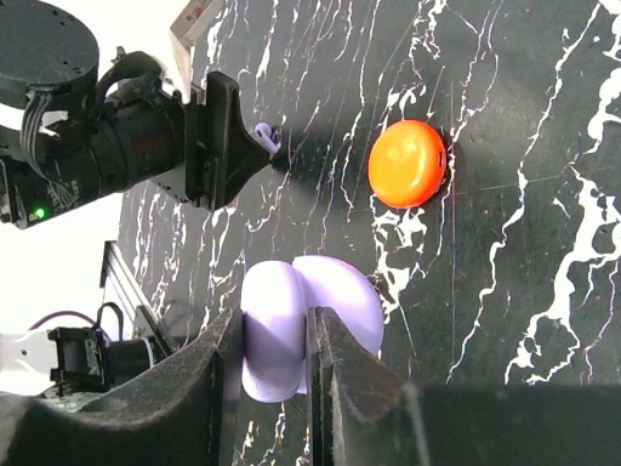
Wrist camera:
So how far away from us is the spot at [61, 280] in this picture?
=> 83.3 cm.
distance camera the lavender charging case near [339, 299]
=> 15.2 cm.
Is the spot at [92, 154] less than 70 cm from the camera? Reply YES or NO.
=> YES.
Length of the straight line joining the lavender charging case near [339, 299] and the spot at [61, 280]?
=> 82.0 cm.
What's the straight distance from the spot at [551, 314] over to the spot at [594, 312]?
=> 1.9 cm.
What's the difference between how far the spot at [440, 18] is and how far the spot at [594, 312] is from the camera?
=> 7.6 cm.
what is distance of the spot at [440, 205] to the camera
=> 26.9 cm.
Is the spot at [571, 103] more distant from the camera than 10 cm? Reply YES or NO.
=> YES.
